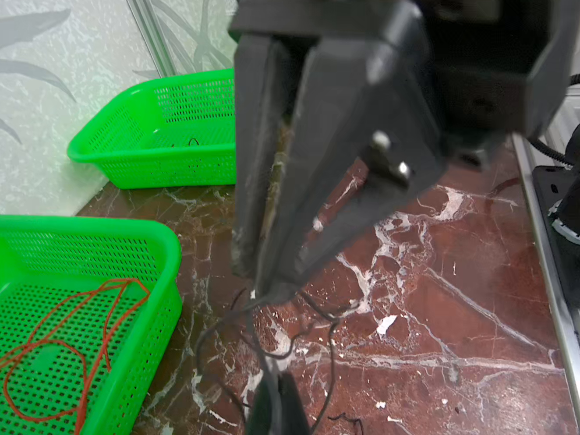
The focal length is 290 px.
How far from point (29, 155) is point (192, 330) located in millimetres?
425

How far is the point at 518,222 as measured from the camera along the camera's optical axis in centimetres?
37.7

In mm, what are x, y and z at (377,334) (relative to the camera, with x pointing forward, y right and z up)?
(312, 91, -115)

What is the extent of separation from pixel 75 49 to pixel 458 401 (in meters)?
0.766

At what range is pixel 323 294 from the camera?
35.2 cm

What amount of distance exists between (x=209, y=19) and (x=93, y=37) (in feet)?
0.764

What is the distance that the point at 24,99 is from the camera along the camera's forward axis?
47.7 centimetres

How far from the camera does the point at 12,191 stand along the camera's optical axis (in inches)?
18.61

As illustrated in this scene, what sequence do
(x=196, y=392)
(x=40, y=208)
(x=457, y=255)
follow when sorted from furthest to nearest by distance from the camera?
(x=40, y=208) > (x=457, y=255) > (x=196, y=392)

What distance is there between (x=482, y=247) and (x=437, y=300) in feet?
0.304

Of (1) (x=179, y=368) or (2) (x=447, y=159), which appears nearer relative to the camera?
(2) (x=447, y=159)

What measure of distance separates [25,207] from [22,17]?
0.289 m

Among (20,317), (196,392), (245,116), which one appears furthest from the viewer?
(20,317)

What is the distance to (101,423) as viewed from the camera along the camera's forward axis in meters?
0.205

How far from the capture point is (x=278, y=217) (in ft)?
0.299

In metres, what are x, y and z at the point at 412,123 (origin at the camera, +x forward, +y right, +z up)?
(0.089, 0.036, 0.026)

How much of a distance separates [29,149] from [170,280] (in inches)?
16.74

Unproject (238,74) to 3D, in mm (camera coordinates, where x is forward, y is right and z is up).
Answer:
(101, -18, 46)

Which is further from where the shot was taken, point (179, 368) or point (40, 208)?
point (40, 208)

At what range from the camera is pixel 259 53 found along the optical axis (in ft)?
0.306

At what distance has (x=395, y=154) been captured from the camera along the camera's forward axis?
3.82 inches

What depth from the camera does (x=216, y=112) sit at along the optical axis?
646mm

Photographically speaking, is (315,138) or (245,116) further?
(245,116)
